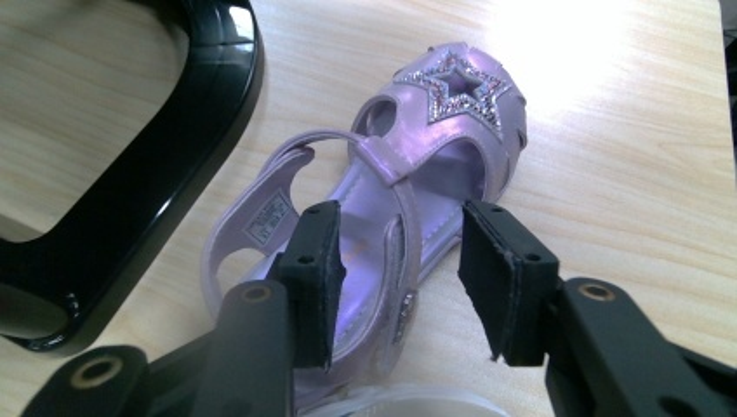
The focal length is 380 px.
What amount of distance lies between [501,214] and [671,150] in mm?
166

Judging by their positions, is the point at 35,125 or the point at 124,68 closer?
the point at 35,125

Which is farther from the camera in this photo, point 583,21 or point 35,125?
point 583,21

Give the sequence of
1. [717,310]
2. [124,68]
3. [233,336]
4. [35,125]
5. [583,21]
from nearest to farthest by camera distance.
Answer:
1. [233,336]
2. [717,310]
3. [35,125]
4. [124,68]
5. [583,21]

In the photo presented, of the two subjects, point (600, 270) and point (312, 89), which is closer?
point (600, 270)

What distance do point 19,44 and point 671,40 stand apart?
39.4 centimetres

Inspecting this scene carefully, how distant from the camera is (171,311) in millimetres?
152

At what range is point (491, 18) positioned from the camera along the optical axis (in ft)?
0.79

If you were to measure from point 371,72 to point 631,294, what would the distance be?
16.9 centimetres

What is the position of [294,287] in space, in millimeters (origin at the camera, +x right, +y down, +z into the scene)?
(-14, 15, 73)

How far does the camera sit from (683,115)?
0.683 feet

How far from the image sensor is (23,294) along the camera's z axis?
126 mm

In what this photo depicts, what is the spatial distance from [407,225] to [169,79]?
17.7 centimetres

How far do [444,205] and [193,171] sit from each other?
0.377 ft

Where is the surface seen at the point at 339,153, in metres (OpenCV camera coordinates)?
(-0.014, -0.027, 0.189)

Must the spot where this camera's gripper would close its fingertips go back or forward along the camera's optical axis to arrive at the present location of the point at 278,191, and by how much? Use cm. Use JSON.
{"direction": "forward", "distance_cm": 1.9}

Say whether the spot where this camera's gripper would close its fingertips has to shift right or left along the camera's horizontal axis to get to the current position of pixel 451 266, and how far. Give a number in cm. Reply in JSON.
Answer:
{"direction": "right", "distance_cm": 2.7}

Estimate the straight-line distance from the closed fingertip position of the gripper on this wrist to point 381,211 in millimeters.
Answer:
46

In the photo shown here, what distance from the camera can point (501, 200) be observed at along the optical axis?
7.08 inches

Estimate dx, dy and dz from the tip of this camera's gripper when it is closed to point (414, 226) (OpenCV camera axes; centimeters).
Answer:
(0.5, -0.1, 0.3)

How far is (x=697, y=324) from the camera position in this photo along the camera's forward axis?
0.15 m

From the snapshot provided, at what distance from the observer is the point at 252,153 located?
0.19 metres

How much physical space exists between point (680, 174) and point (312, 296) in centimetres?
20.8

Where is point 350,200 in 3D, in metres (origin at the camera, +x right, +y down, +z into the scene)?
(-0.008, -0.003, 0.164)

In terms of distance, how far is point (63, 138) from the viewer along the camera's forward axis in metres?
0.19

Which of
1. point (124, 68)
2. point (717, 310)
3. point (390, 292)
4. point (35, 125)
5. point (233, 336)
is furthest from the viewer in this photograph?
point (124, 68)

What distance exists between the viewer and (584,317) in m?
0.06
